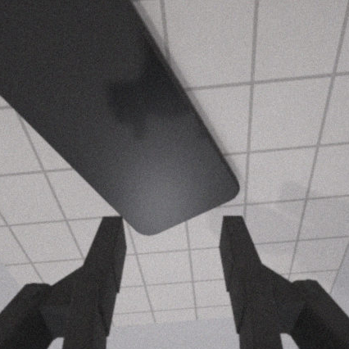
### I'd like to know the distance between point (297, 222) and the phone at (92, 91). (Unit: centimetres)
15.8 centimetres

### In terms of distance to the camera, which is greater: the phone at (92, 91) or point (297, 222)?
point (297, 222)

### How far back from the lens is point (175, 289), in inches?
9.4 inches

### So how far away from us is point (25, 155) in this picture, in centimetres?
16.1 centimetres

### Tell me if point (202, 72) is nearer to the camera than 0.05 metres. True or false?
false

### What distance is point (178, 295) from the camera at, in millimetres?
244 millimetres

